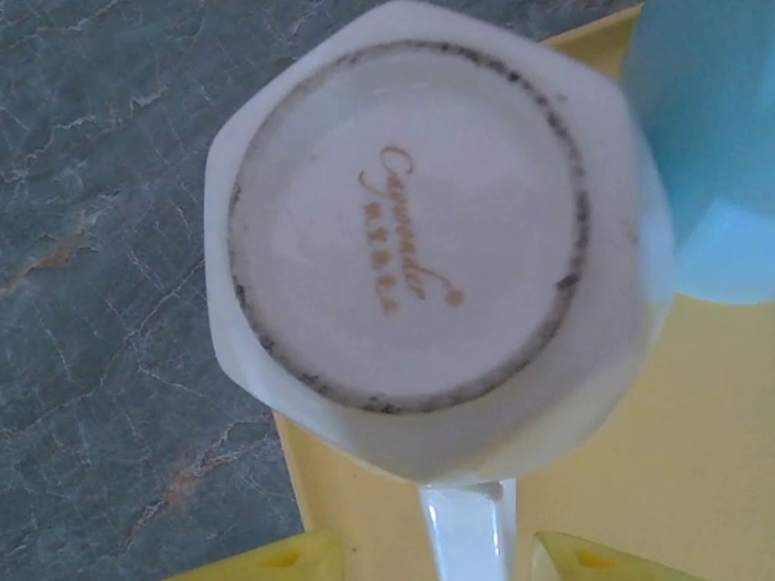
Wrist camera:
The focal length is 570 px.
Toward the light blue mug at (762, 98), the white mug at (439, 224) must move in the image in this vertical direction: up.
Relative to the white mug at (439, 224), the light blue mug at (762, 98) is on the right in the image.
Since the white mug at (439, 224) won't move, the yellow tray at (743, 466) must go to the left in the image to meet it.
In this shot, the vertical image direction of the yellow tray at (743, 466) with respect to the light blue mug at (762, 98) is down.
